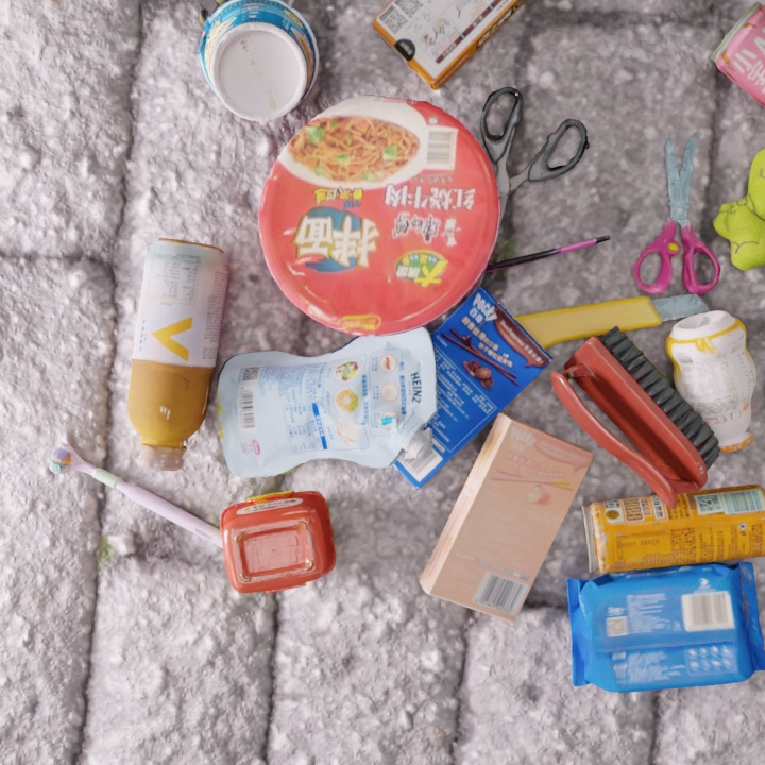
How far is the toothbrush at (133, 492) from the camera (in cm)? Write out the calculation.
Edges: (53, 450), (221, 547)
Actual size across the view ≈ 16.7 cm
Size in pixels = √((221 − 53)² + (547 − 450)²) = 194 px
Focal length ≈ 970 px
Distance from the camera = focal length × actual size ÷ size in pixels = 970 × 16.7 ÷ 194 = 83.5 cm
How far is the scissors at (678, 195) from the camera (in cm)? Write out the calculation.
Edges: (694, 137), (694, 295)
Actual size across the view ≈ 12.9 cm
Size in pixels = 295 − 137 = 158 px
Distance from the camera = focal length × actual size ÷ size in pixels = 970 × 12.9 ÷ 158 = 79.2 cm
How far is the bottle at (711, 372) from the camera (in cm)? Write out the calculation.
Edges: (699, 313), (734, 451)
Actual size across the view ≈ 11.3 cm
Size in pixels = √((734 − 699)² + (451 − 313)²) = 142 px
Distance from the camera = focal length × actual size ÷ size in pixels = 970 × 11.3 ÷ 142 = 77.2 cm
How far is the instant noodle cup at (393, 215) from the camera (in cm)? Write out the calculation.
Edges: (257, 215), (501, 215)
Actual size across the view ≈ 19.6 cm
Size in pixels = 501 − 257 = 244 px
Distance from the camera = focal length × actual size ÷ size in pixels = 970 × 19.6 ÷ 244 = 77.9 cm
